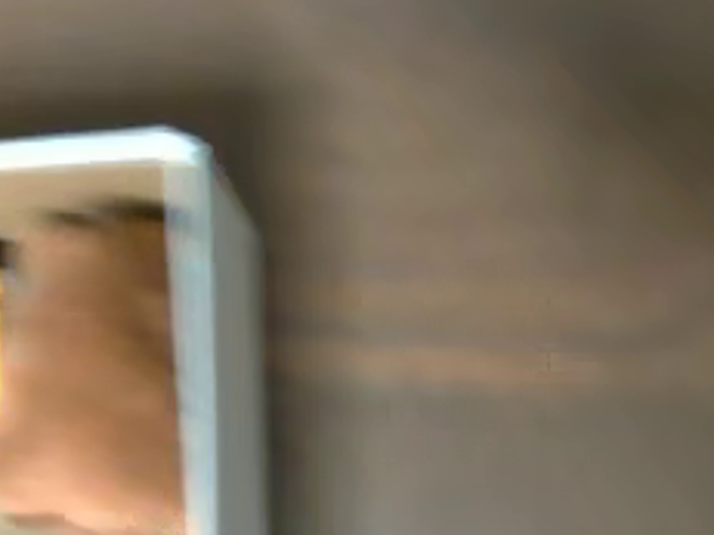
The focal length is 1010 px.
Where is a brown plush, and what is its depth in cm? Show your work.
Pixel: (75, 449)
Edge pixels: (64, 214), (84, 529)
Apparent size = sqrt((84 - 64)^2 + (529 - 214)^2) = 316 px
Real size ≈ 10.0 cm
Distance = focal length * real size / apparent size = 1010 * 10.0 / 316 = 32.0 cm
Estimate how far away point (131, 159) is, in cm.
29.3
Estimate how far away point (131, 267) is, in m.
0.306
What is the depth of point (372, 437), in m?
0.375
